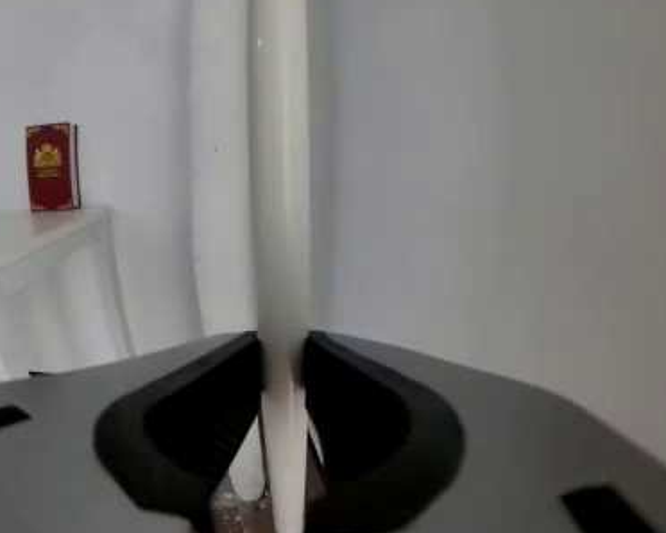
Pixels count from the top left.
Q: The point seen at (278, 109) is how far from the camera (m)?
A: 0.089 m
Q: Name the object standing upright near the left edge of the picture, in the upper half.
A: A dark red book
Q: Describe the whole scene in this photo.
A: A grey and black gripper reaches into view from the bottom, with a pale vertical pole between its jaws. Behind it are plain whitish walls, and on the left a dark red book with gold decoration stands upright on a white table.
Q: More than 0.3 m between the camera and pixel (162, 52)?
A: Yes
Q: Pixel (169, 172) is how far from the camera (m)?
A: 0.688 m
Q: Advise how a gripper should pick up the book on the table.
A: Pinch it gently across its covers and lift straight up.
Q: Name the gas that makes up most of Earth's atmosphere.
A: Nitrogen
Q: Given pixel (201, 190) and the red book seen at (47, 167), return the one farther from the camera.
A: The red book seen at (47, 167)
